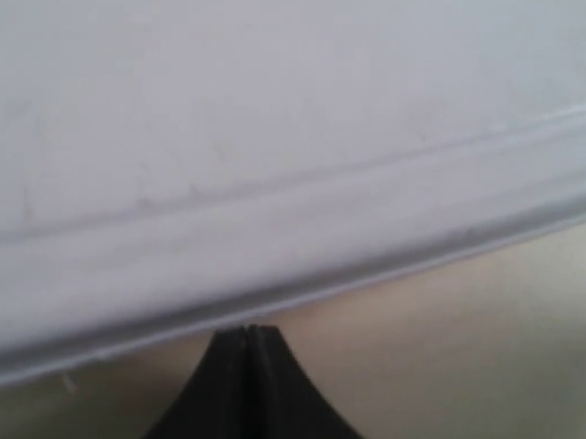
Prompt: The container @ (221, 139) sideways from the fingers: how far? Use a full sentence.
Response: Compared with the fingertips, the container @ (221, 139) sits off to the side by 0.7 cm to the left.

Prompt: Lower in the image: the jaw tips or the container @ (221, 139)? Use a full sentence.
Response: In the image, the jaw tips appear lower than the container @ (221, 139).

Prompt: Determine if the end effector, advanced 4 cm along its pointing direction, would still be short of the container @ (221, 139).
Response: Yes.

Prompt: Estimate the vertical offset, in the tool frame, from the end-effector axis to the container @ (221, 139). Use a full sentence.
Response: Looking through the wrist camera, the vertical separation between the gripper's forward line and the container @ (221, 139) is 3.5 cm up.

